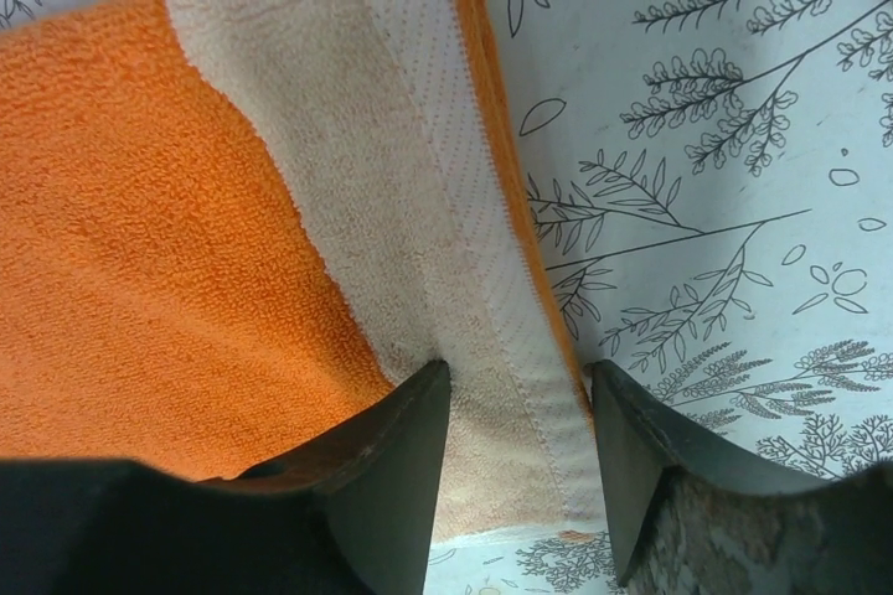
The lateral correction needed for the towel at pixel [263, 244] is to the left.
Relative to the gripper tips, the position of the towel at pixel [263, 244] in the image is higher.
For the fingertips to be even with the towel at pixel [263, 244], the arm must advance 1 centimetre.
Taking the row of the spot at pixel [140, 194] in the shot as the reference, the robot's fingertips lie below it.
